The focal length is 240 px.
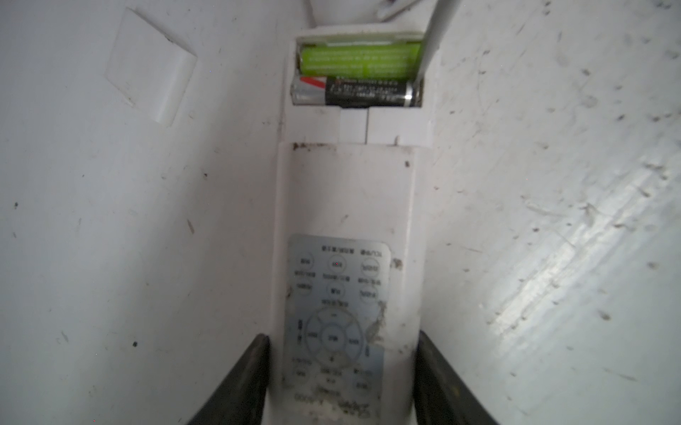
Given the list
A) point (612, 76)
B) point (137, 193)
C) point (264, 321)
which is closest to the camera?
point (612, 76)

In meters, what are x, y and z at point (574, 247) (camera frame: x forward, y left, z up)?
(0.076, -0.075, -0.012)

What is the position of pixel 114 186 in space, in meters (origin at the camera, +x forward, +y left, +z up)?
(0.150, 0.141, 0.012)

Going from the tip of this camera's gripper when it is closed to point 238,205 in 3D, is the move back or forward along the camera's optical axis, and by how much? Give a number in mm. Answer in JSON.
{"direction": "forward", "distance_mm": 25}

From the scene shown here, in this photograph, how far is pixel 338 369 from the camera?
0.08m

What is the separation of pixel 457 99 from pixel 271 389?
0.12 meters

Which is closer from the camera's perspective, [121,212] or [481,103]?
[481,103]

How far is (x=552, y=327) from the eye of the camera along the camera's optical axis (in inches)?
3.15

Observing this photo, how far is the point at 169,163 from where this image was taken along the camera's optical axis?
133 millimetres

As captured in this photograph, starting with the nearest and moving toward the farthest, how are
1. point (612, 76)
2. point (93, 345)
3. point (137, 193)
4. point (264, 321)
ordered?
point (612, 76) → point (264, 321) → point (137, 193) → point (93, 345)

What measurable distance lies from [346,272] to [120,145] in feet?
0.53

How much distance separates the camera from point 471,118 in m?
0.08

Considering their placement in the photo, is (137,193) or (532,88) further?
(137,193)

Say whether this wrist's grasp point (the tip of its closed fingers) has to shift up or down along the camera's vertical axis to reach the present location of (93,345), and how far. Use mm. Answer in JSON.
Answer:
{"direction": "down", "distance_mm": 41}

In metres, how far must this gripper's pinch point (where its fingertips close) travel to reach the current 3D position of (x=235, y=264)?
0.06

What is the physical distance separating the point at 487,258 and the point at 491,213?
0.01 m

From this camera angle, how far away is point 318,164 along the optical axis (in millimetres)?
81

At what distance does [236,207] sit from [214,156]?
0.03 meters

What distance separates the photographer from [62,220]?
6.76 inches

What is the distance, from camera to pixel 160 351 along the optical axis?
147 mm

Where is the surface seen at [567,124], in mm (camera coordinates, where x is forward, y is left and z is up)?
(75, -71, 24)

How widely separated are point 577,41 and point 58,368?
355 millimetres

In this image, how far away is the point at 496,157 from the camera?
81 mm

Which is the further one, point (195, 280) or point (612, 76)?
point (195, 280)

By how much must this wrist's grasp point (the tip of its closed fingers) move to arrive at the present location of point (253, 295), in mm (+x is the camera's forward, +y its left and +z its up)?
(27, 42, 9)

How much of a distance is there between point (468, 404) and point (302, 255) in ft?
0.20

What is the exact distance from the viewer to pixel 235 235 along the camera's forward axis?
121 mm
